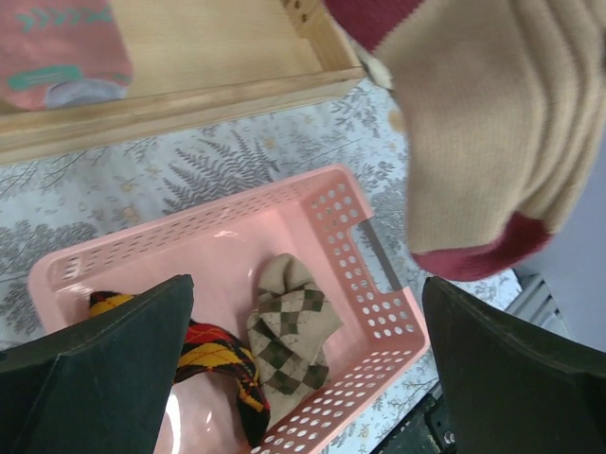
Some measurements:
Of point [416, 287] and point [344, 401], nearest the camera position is point [344, 401].
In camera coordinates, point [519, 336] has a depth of 87 mm.
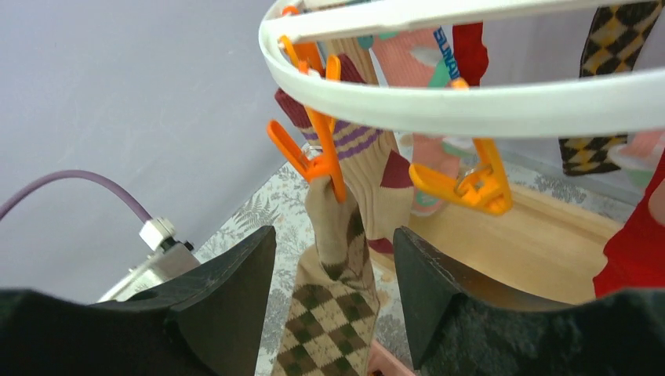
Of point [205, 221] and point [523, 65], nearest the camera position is point [523, 65].
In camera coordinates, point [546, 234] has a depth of 530 mm.
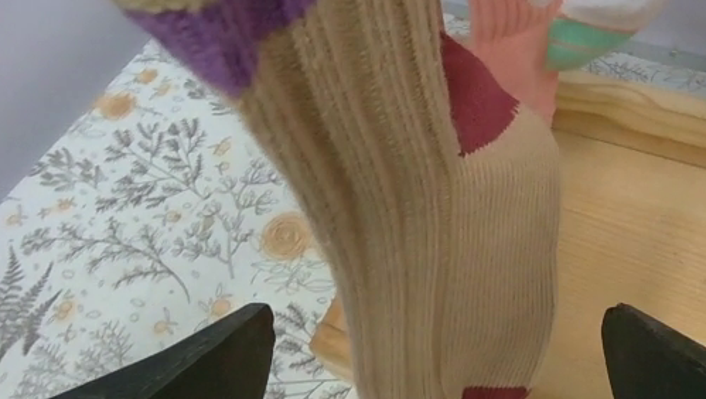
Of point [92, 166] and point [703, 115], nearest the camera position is point [703, 115].
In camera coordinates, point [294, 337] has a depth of 393 mm.
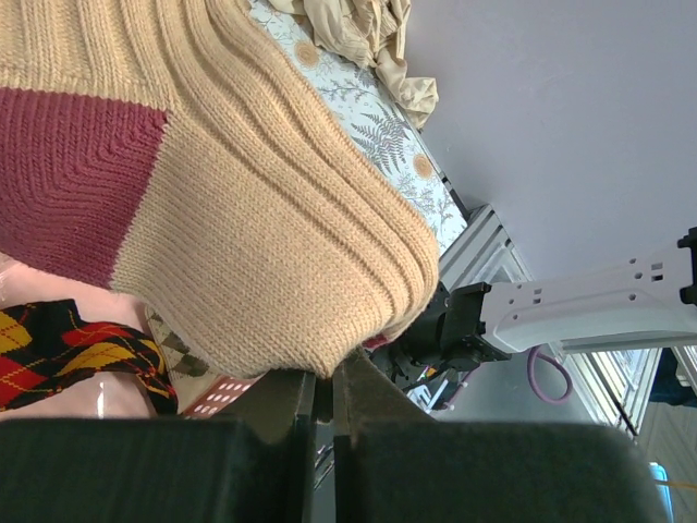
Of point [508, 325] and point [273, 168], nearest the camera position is point [273, 168].
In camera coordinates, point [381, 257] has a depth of 117 mm.
